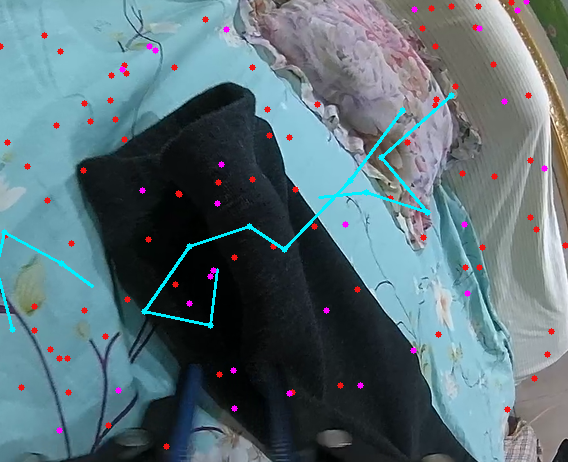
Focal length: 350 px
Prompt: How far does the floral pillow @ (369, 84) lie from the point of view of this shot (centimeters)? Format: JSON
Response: {"answer_cm": 44.6}

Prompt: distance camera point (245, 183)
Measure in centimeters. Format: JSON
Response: {"answer_cm": 11.9}

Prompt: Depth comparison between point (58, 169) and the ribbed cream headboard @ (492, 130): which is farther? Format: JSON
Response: {"answer": "ribbed cream headboard @ (492, 130)"}

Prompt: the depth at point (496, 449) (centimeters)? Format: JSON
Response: {"answer_cm": 58.4}

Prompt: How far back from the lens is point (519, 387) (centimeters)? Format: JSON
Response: {"answer_cm": 130.5}

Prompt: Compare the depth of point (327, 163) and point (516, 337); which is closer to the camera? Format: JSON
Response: {"answer": "point (327, 163)"}

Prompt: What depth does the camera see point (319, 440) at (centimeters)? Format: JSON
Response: {"answer_cm": 7.3}

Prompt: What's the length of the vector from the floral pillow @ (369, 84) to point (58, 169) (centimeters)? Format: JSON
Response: {"answer_cm": 42.5}

